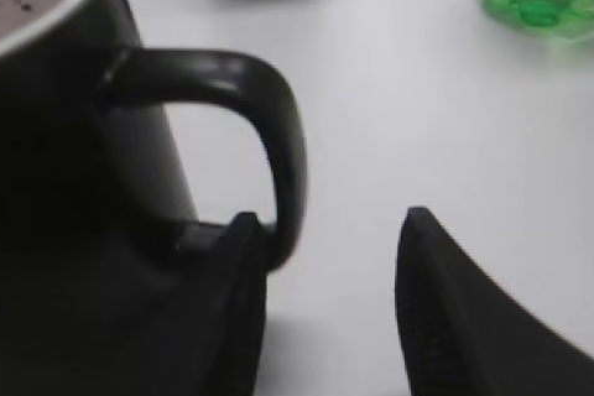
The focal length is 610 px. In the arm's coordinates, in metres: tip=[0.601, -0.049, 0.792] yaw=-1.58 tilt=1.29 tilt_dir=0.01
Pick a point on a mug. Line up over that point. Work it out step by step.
Mug: pixel (42, 145)
Spot straight below the gripper: (343, 352)
Gap right in the picture ≈ -0.042 m
Gap up in the picture ≈ -0.006 m, ignoring height (the point only appears above the landing spot because of the viewpoint)
Picture right, in the arm's axes = (cos(yaw), sin(yaw)) = (cos(-1.58), sin(-1.58)) = (-0.009, -1.000)
Picture up, in the arm's axes = (-sin(yaw), cos(yaw)) = (1.000, -0.009)
Move = gap right * picture right + gap up * picture up = -0.042 * (-0.009, -1.000) + (-0.006) * (1.000, -0.009) = (-0.006, 0.042) m
New position = tip + move = (0.601, -0.049) + (-0.006, 0.042) = (0.595, -0.007) m
Distance to move = sqrt((-0.006)^2 + 0.042^2) = 0.042 m
Lined up already (within 0.02 m)? 0.042 >= 0.02, so no
